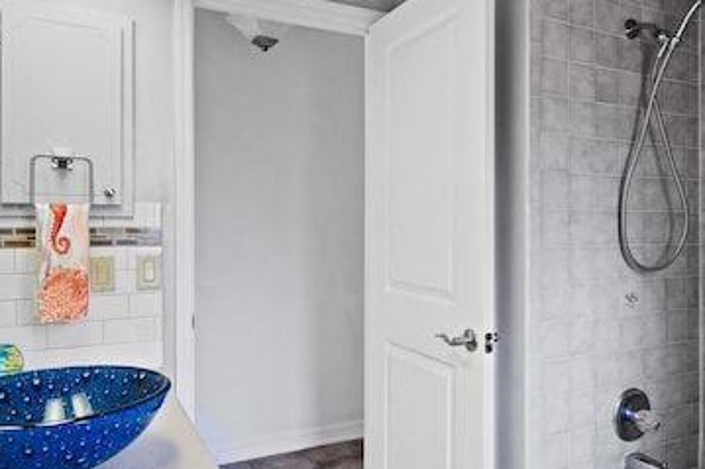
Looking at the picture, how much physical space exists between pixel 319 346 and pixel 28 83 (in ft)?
7.01

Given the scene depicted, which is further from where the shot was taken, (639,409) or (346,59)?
(346,59)

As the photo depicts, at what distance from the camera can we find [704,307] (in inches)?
81.9

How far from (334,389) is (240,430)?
0.58m

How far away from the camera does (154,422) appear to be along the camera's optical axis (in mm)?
1287

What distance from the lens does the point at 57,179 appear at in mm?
1806

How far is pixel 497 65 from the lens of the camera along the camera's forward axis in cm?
185

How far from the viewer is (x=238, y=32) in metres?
3.17

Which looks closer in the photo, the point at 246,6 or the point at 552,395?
the point at 552,395

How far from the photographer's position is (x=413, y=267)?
6.66 ft

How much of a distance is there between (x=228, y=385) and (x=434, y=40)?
214 cm

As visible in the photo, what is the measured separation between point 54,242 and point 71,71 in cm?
52

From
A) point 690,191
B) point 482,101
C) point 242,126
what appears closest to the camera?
point 482,101

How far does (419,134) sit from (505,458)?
1067 millimetres

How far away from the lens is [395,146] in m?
2.13

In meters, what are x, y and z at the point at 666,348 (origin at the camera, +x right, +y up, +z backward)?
(1.07, -0.39, -2.00)

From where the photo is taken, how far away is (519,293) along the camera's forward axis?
69.0 inches

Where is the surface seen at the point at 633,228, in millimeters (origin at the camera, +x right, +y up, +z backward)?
(919, 20, -1914)

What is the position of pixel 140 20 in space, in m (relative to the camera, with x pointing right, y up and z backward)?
(-0.68, 0.69, -1.94)

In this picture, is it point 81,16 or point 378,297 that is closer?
point 81,16

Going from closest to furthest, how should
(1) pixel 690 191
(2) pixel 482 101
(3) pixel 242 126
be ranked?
(2) pixel 482 101 < (1) pixel 690 191 < (3) pixel 242 126

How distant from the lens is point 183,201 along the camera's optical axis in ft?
6.64

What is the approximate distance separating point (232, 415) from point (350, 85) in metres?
1.95
